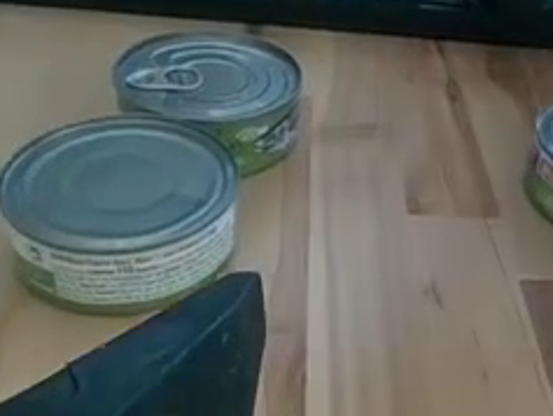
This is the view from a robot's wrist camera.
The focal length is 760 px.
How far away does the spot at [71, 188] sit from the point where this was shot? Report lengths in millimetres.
300 mm
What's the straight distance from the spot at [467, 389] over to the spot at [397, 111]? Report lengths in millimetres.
190 mm
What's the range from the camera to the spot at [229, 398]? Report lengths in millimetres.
95 mm
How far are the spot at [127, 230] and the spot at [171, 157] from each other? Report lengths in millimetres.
46 mm
